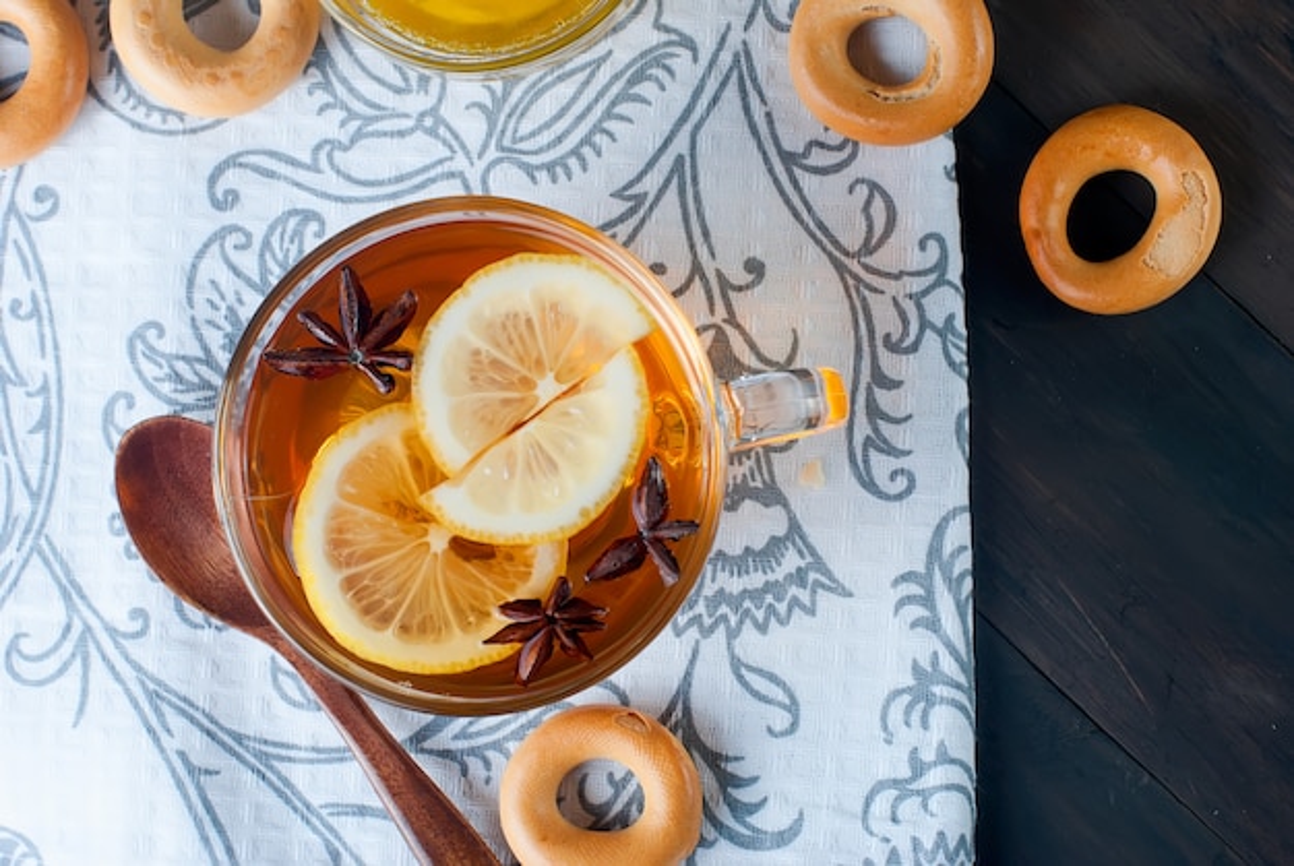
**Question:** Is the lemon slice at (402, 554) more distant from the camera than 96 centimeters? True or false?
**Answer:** false

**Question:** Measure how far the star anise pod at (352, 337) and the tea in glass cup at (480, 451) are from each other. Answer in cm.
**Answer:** approx. 3.4 centimeters

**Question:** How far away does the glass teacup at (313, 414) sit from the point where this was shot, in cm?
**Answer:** approx. 41.1 centimeters

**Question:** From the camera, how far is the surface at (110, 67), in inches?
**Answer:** approx. 17.3 inches

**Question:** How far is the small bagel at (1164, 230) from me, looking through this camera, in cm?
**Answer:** approx. 44.9 centimeters

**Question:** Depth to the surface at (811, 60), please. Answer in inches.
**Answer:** approx. 16.8 inches

